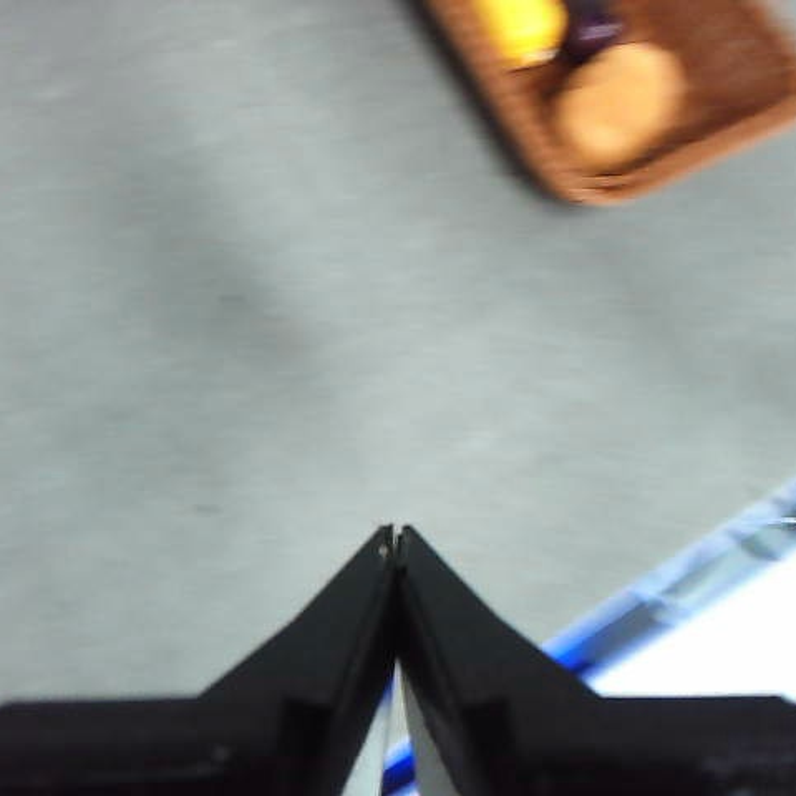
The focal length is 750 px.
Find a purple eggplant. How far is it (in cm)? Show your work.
Position in the image: (592, 25)
Edges: (567, 32), (621, 32)
Apparent span = 621 - 567 = 54 px
Physical span: about 3.4 cm
Depth = focal length * physical span / apparent span = 750 * 3.4 / 54 = 47.2 cm
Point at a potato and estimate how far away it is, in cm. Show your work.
Position in the image: (619, 101)
Edges: (585, 65), (657, 137)
Apparent span = sqrt((657 - 585)^2 + (137 - 65)^2) = 102 px
Physical span: about 6.5 cm
Depth = focal length * physical span / apparent span = 750 * 6.5 / 102 = 47.8 cm
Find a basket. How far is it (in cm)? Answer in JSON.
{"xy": [747, 73], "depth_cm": 50.5}
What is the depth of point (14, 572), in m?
0.386
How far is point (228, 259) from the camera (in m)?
0.447
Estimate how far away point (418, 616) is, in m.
0.097
